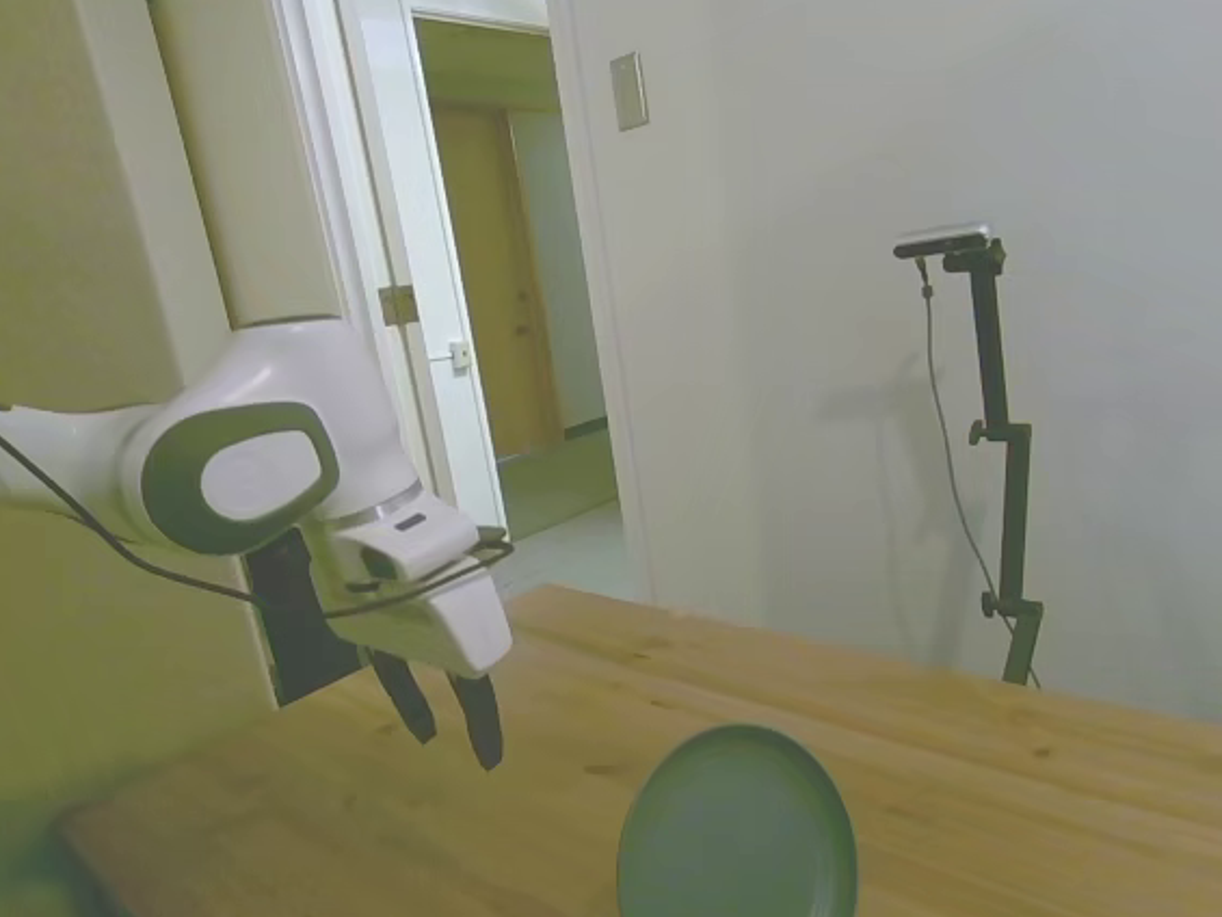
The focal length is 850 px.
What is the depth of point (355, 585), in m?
0.597
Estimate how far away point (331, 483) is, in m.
0.528
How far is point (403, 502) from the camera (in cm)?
57.9
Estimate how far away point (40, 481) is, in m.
0.515
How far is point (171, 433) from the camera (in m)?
0.471
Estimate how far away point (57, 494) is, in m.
0.525
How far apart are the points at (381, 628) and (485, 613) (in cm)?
11.0
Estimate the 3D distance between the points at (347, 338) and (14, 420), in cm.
19.4
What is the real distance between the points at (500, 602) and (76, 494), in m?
0.270
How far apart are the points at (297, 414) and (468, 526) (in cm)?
12.8
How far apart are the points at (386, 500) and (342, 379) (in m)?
0.085
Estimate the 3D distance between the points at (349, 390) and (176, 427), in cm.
10.5
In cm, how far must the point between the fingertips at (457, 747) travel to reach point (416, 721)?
4.4
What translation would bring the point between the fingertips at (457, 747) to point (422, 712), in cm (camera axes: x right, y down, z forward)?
-3.3, -2.2, 2.1
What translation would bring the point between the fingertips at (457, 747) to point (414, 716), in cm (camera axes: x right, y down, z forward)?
-3.9, -2.0, 1.5
